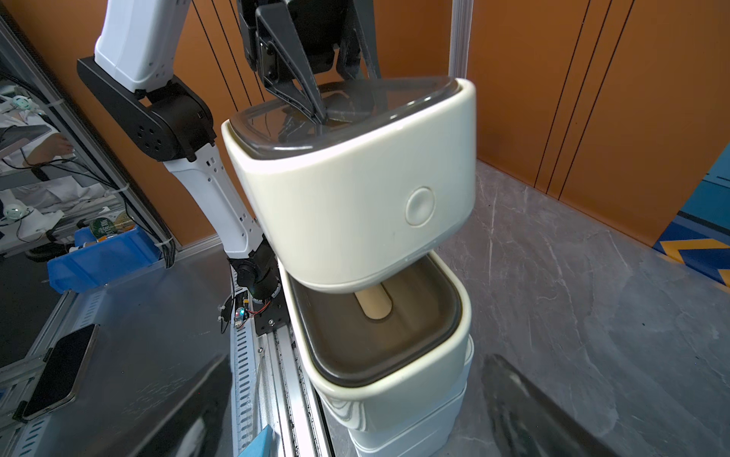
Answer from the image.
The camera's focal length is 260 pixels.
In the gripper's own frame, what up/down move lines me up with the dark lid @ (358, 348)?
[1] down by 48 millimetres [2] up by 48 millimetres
1
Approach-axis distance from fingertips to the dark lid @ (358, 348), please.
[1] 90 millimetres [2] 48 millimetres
2
